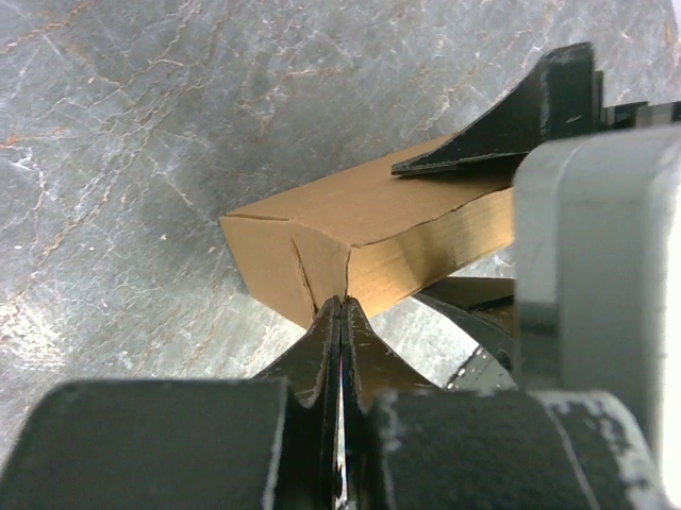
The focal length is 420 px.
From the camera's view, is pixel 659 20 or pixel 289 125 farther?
pixel 659 20

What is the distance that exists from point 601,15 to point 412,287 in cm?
39.4

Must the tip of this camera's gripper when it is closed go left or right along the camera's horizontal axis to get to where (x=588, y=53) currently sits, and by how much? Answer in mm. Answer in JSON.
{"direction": "right", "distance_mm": 53}

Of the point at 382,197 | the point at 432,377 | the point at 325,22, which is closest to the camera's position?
the point at 382,197

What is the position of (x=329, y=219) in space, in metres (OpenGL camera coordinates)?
(-0.007, 0.014, -0.163)

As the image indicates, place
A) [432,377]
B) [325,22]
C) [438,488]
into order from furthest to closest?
[432,377] → [325,22] → [438,488]

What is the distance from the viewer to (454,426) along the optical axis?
3.2 centimetres

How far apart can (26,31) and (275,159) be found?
0.420 feet

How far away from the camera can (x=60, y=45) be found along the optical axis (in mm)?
195

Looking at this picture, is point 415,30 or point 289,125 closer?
point 289,125

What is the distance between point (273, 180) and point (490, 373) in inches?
9.68

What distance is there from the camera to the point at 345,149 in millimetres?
273

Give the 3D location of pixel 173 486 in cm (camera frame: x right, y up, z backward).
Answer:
(-1.2, -1.6, -2.9)

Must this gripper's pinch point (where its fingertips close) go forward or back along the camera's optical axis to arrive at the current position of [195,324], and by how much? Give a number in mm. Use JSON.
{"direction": "forward", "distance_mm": 85}

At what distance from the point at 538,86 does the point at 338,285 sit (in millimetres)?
86

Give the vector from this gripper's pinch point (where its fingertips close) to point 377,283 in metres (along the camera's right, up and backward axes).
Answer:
(0.015, 0.008, -0.027)

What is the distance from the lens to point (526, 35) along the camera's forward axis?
351 millimetres

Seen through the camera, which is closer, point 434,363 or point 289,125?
point 289,125

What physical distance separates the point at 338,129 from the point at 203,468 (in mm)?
259

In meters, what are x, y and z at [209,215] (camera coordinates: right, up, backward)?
(-0.077, 0.023, -0.234)

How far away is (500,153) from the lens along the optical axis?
0.134 metres

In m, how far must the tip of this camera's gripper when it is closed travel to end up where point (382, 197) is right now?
0.060

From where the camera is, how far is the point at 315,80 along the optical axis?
0.851 ft

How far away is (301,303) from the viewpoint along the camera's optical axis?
18.0cm

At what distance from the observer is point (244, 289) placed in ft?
0.810

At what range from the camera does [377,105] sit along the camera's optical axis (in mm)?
283

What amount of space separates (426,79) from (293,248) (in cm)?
20.0
